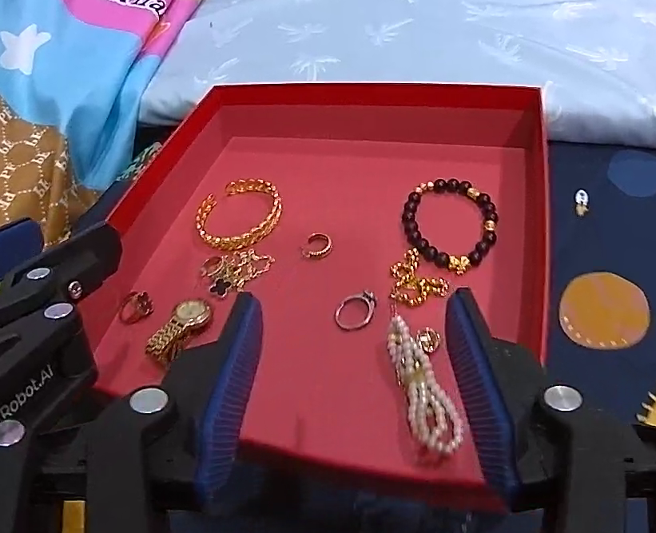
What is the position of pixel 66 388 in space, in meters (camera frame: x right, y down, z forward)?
(-0.056, 0.028, 0.094)

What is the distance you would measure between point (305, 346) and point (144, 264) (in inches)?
5.07

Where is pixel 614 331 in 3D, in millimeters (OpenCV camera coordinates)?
(142, 38, 218)

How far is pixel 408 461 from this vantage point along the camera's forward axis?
0.672 feet

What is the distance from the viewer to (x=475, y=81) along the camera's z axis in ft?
1.059

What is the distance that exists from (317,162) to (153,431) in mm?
289

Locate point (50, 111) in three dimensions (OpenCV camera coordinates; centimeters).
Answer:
(-24.4, -12.4, 36.7)

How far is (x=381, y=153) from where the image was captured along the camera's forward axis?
33.7cm

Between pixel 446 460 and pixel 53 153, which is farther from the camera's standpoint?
pixel 53 153

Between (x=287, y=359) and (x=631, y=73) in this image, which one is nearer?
(x=287, y=359)

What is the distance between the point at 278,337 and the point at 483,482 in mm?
142

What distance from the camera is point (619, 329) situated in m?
0.218

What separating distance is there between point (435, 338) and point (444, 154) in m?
0.144

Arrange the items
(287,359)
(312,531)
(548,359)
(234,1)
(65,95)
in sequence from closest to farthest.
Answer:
(312,531) → (548,359) → (287,359) → (65,95) → (234,1)

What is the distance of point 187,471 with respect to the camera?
0.071m

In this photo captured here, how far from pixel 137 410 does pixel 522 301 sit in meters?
0.210

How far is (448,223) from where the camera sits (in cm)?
28.6

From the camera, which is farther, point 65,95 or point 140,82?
point 140,82

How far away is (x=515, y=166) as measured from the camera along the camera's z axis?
0.304 metres

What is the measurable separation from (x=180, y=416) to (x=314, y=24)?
1.380ft

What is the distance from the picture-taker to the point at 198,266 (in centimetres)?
30.5

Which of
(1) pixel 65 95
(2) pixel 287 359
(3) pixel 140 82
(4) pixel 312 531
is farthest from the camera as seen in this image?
(3) pixel 140 82

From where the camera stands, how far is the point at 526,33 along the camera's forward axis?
1.147 feet
